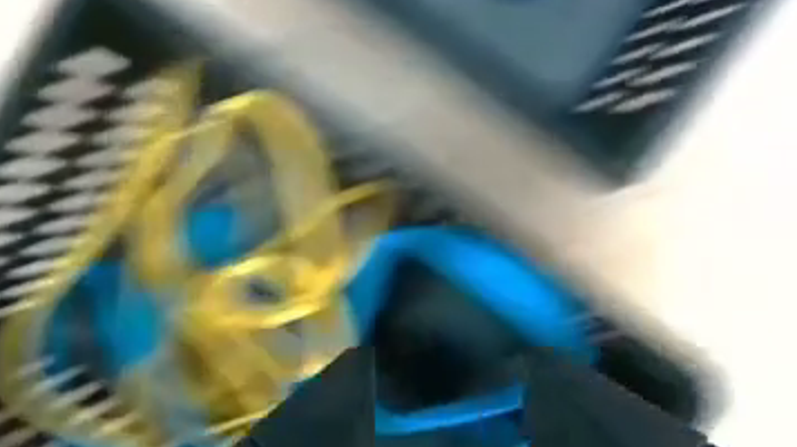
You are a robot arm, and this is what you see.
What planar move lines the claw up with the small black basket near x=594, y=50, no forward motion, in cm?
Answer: right 4.4 centimetres and up 4.2 centimetres
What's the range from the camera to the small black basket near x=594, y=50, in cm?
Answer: about 18.6 centimetres
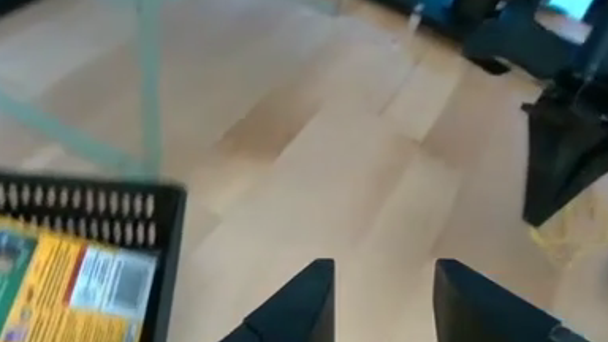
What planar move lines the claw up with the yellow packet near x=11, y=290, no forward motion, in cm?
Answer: left 17.6 centimetres and down 8.0 centimetres
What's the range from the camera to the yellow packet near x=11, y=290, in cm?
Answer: about 26.0 centimetres
